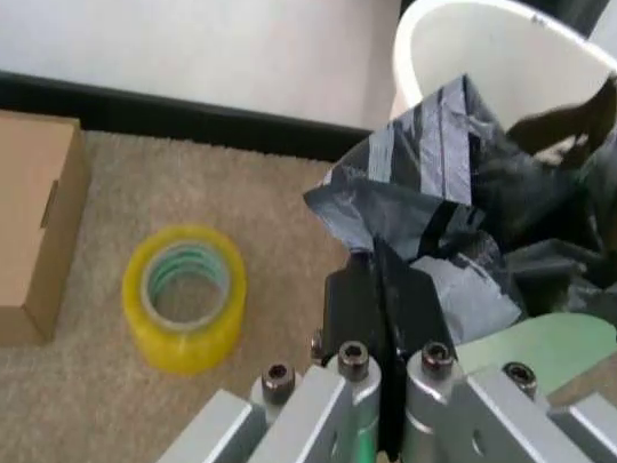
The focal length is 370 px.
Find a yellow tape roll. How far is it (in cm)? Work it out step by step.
Pixel: (187, 349)
Endpoints: (122, 299), (245, 299)
Size in pixels = 245 - 122 = 123 px
Real size ~ 11.6 cm
Distance = focal length * real size / size in pixels = 370 * 11.6 / 123 = 34.9 cm
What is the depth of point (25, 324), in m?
0.331
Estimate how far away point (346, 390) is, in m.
0.082
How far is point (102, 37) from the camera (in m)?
0.387
